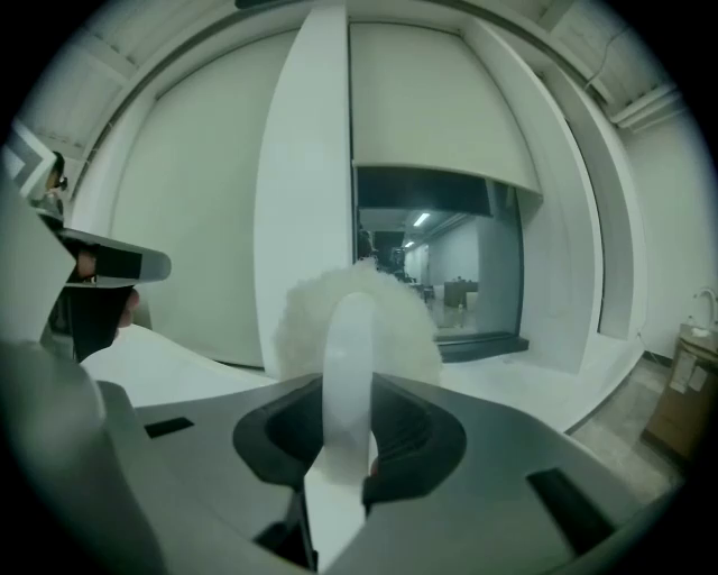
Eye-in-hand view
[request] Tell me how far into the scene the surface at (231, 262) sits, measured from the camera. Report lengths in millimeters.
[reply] around 528 millimeters
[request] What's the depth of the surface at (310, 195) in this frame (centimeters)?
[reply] around 33.0 centimeters
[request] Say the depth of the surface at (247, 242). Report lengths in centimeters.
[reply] around 52.2 centimeters
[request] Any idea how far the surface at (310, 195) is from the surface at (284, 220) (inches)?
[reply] around 3.0 inches
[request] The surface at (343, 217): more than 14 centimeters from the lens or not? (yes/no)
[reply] yes
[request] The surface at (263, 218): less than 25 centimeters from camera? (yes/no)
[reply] no
